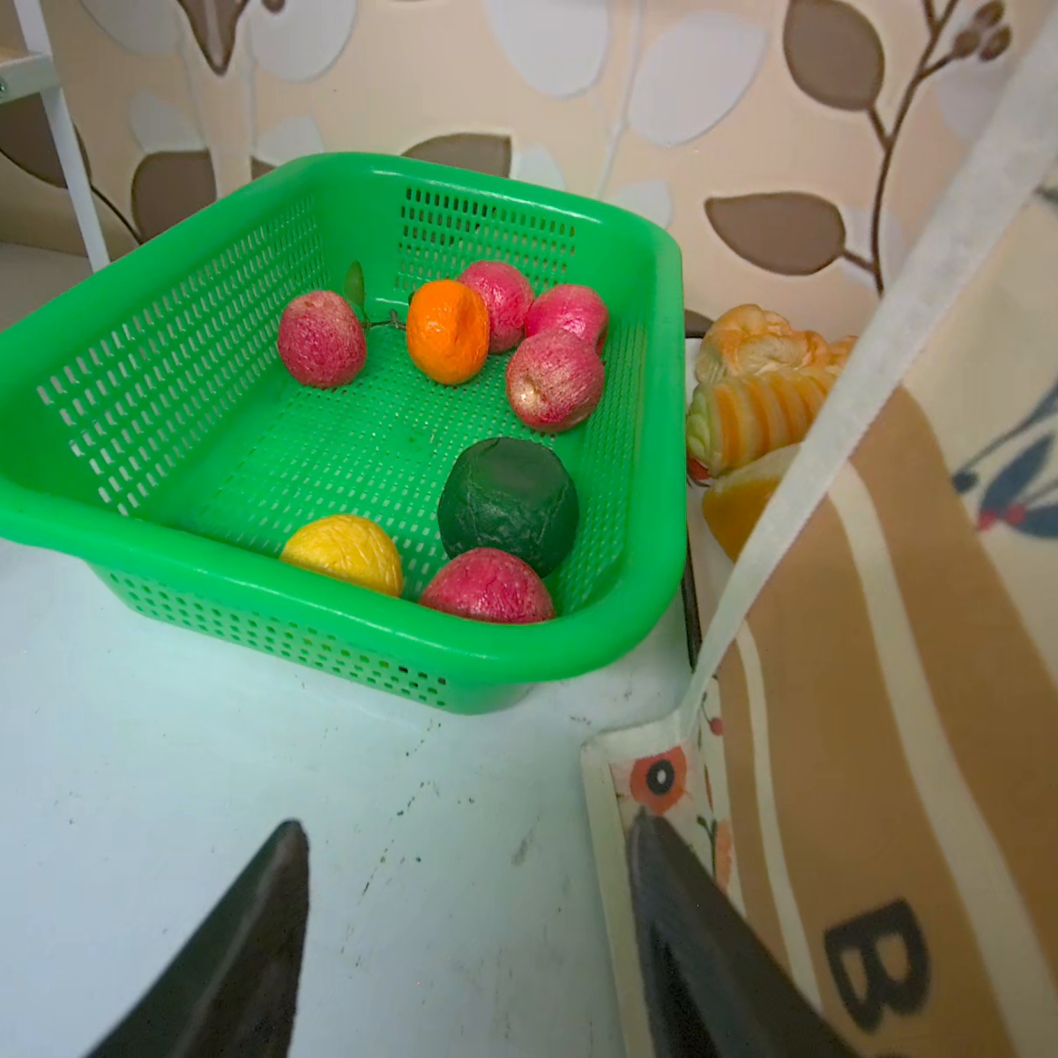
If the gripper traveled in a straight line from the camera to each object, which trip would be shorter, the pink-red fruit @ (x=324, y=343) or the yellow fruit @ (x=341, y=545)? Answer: the yellow fruit
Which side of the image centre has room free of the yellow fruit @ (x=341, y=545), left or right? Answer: right
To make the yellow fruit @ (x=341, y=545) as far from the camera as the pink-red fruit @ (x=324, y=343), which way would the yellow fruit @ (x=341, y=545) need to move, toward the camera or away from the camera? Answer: away from the camera
